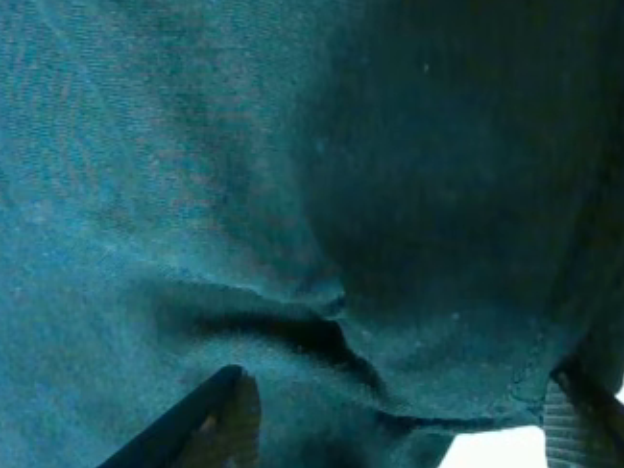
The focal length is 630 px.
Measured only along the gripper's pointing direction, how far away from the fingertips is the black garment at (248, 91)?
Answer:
That'd be 1.4 in.
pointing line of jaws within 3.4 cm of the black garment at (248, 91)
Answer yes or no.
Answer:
No.
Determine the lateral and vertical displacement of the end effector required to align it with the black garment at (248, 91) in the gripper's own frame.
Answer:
Move the gripper 1.1 in left and 1.5 in up.
